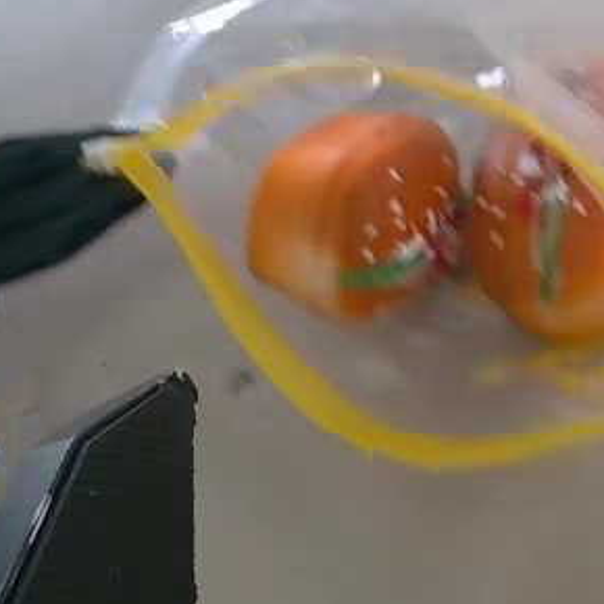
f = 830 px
Q1. check: width of the orange snack at <357, 198> < 0.02 meters? Reply YES or NO.
A1. NO

